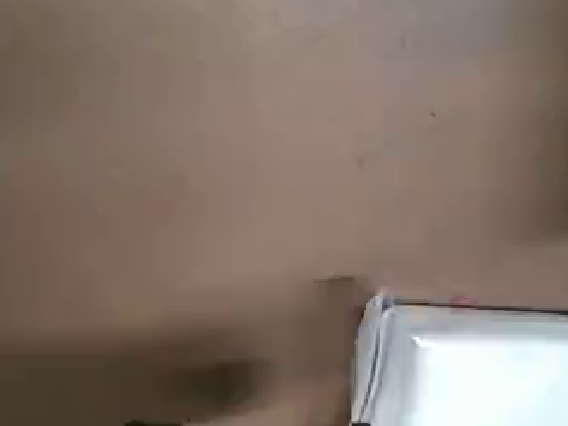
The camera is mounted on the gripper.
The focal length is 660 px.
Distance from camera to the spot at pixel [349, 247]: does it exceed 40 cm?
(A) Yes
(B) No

(B) No

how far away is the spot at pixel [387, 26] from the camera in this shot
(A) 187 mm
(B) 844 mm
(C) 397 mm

(A) 187 mm

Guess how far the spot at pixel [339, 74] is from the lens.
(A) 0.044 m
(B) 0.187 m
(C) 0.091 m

(B) 0.187 m

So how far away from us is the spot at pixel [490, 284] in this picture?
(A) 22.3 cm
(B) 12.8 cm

(A) 22.3 cm

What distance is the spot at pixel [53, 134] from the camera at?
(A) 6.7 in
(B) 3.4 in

(A) 6.7 in

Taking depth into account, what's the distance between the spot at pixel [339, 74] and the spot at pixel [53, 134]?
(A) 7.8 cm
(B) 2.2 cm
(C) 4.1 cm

(A) 7.8 cm

